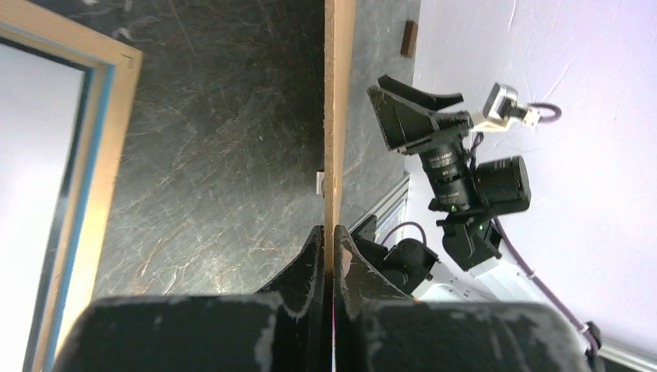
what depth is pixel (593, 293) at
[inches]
Looks like 28.6 inches.
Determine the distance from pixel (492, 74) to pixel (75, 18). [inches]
Approximately 26.6 inches.
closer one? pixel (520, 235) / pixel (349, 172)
Pixel (349, 172) sits closer.
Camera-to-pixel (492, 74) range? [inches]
That's 26.2 inches.
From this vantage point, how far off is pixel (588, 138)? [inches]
The camera is 24.6 inches from pixel (588, 138).
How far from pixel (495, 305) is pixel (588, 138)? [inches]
Estimated: 29.8 inches.
